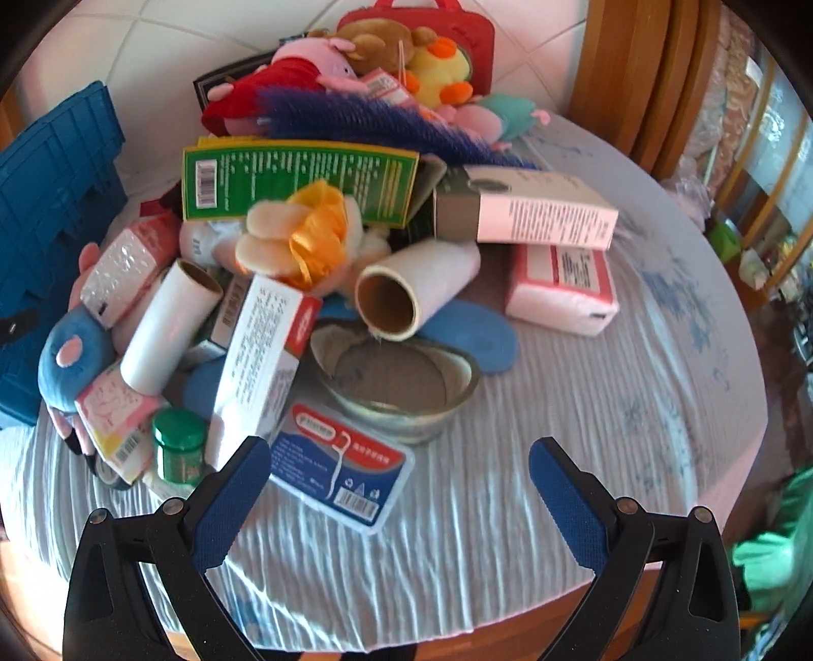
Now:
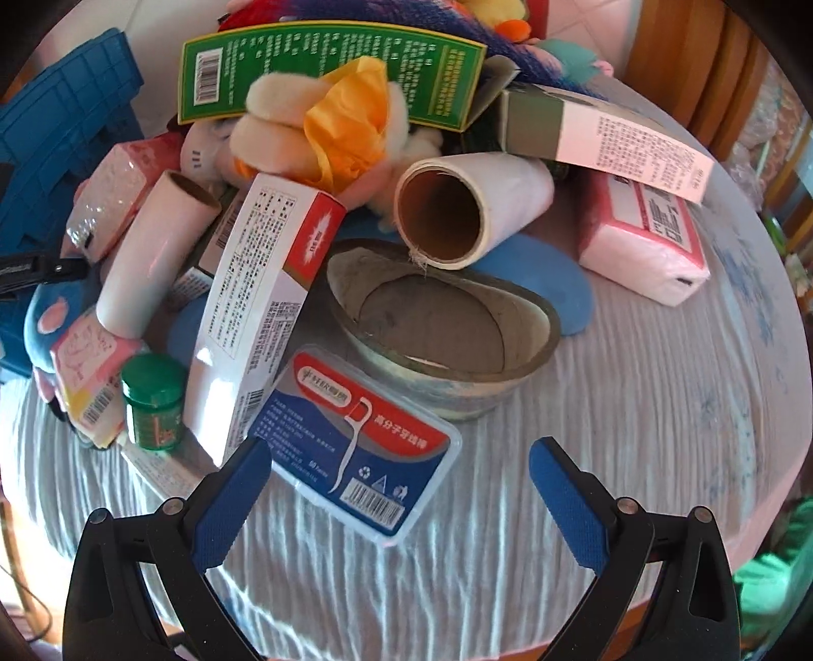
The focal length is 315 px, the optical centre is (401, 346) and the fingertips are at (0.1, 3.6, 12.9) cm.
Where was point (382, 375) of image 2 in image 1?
[355, 416]
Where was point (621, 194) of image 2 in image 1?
[537, 255]
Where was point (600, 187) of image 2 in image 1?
[520, 250]
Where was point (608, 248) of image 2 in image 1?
[527, 300]
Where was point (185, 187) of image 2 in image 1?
[195, 277]
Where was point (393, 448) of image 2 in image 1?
[367, 464]
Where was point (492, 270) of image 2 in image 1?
[430, 333]
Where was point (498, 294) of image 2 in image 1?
[434, 352]
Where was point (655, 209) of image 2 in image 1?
[567, 261]
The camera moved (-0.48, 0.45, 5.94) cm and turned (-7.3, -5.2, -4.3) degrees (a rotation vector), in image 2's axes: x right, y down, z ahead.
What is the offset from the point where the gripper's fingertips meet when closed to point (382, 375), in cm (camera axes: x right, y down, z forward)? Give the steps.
Same point in image 1: (355, 416)
Lens distortion: small
Without the rotation = (355, 416) rotated by (7.3, 5.2, 4.3) degrees = (381, 372)
Shift in y = 372 − 375 = -3 px, too small to triangulate
Estimated depth ≈ 13.8 cm
Right of the camera = (x − centre x) × depth / focal length = (382 − 401) × 13.8 / 315 = -0.8 cm
Down from the camera = (y − centre y) × depth / focal length = (375 − 346) × 13.8 / 315 = 1.3 cm
Offset = (right, down, depth) − fingertips = (-0.8, 1.3, 13.8) − (0.1, 3.6, 12.9) = (-0.9, -2.3, 0.9) cm
Between the fingers? no
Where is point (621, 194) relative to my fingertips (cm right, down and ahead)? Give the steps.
Same point in image 1: (537, 255)
Lens distortion: too large to triangulate
Estimated depth ≈ 14.1 cm
Right of the camera ≈ 13.5 cm
Down from the camera ≈ -9.3 cm
Offset = (right, down, depth) − fingertips = (13.5, -9.3, 14.1) − (0.1, 3.6, 12.9) = (13.4, -12.9, 1.2) cm
Between the fingers? no
